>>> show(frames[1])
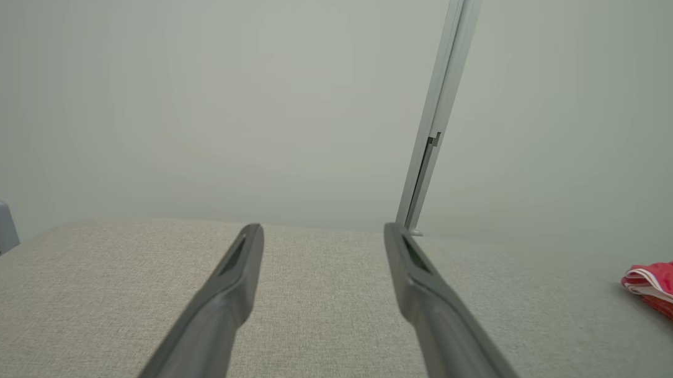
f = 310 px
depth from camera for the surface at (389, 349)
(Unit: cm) 26.6cm
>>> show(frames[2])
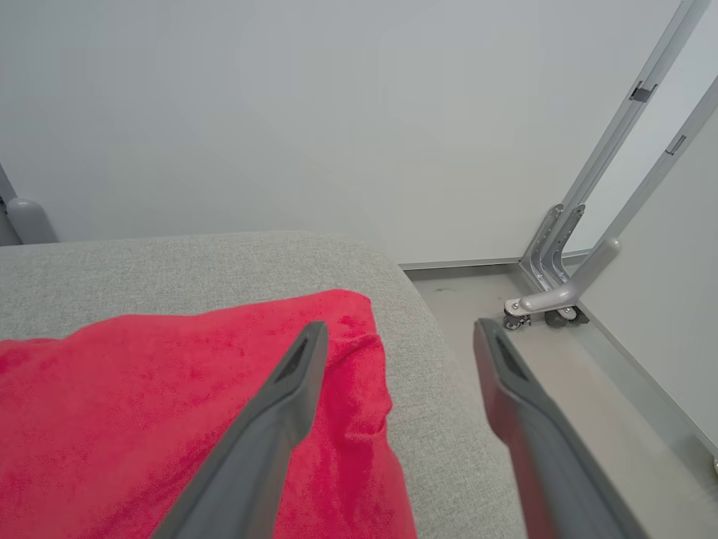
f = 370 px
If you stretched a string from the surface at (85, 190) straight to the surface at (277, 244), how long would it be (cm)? 36.8cm
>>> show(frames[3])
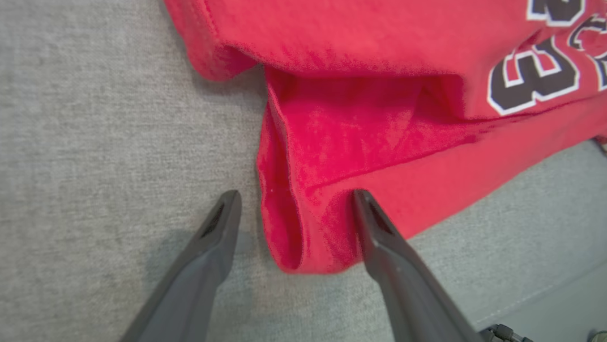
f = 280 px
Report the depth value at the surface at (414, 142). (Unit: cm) 12.5cm
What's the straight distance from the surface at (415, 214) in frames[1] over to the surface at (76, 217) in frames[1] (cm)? 82.5cm
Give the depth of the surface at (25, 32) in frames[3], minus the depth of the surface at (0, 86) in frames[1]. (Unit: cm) -47.5cm
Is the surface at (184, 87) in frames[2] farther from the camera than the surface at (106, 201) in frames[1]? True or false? false
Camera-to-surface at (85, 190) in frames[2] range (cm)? 55.8cm
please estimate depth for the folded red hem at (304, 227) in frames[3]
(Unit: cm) 9.4cm
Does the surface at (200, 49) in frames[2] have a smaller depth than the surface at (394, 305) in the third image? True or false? false
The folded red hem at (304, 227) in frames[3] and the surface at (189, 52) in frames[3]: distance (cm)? 6.8cm
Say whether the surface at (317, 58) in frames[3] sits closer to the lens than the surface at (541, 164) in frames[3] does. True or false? true
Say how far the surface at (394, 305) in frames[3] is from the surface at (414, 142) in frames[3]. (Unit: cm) 7.7cm
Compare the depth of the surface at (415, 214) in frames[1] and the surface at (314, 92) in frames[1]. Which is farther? the surface at (415, 214) in frames[1]
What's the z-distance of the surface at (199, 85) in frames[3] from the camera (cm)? 10.2cm
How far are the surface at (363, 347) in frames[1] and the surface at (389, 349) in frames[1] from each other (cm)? 2.3cm
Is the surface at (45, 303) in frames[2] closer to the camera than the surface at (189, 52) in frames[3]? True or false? false
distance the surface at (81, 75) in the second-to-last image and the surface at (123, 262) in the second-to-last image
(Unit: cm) 29.1cm
